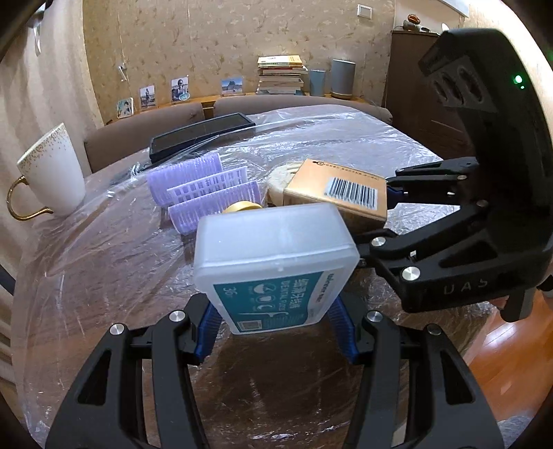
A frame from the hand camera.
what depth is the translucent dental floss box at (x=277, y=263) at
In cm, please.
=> Roughly 5.9 centimeters from the viewpoint.
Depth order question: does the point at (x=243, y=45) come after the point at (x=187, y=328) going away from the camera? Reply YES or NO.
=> YES
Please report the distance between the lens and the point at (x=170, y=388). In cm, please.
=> Roughly 4.0 centimeters from the viewpoint.
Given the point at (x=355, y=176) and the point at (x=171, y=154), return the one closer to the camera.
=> The point at (x=355, y=176) is closer.
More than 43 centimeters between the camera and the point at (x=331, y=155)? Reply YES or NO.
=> NO
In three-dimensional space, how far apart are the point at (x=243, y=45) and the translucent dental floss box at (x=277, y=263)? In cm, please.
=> roughly 131.8 centimeters
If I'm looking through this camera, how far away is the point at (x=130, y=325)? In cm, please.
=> Its depth is about 11.0 centimeters.
